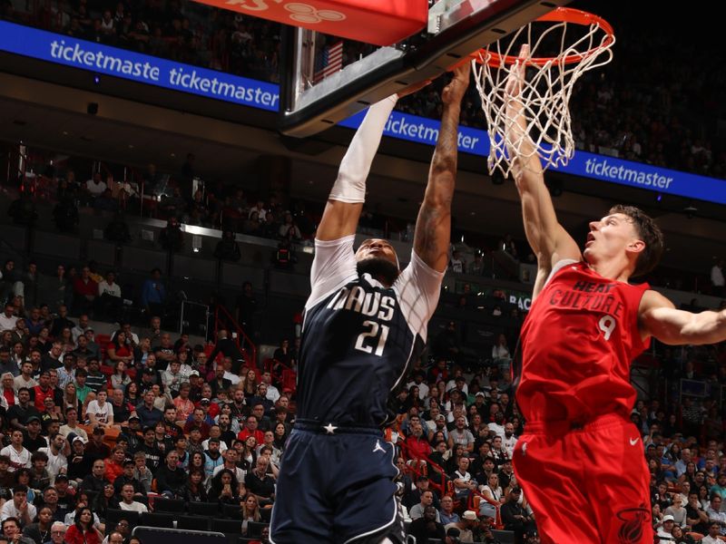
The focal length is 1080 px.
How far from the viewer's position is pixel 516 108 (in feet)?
16.2

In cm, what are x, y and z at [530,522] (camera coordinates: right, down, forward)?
(211, 316, 1357)

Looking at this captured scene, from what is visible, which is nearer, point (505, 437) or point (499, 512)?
point (499, 512)

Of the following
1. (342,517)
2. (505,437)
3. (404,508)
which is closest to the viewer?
(342,517)

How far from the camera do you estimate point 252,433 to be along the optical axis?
13508 mm

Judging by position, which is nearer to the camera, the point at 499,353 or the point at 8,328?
the point at 8,328

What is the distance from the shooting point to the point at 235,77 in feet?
65.6

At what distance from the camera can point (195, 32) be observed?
20.7 meters

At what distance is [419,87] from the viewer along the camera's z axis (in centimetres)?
457

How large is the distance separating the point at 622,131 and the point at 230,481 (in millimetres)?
15399

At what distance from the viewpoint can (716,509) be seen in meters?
15.9

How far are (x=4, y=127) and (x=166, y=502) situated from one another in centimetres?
1270

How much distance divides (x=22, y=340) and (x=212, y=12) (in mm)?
9281

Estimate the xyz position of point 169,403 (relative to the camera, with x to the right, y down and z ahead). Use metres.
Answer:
(-2.45, 1.67, 13.65)

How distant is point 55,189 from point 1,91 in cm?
252

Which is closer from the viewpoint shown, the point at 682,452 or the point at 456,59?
the point at 456,59

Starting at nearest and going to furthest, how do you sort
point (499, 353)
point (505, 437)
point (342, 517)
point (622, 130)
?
point (342, 517) → point (505, 437) → point (499, 353) → point (622, 130)

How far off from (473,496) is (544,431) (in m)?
10.2

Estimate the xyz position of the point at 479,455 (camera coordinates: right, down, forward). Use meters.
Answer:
(1.63, 2.57, 15.06)

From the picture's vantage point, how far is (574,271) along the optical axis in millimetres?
4258

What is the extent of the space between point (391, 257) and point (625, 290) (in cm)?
92

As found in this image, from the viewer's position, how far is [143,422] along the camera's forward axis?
13133 mm

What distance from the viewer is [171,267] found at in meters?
18.7
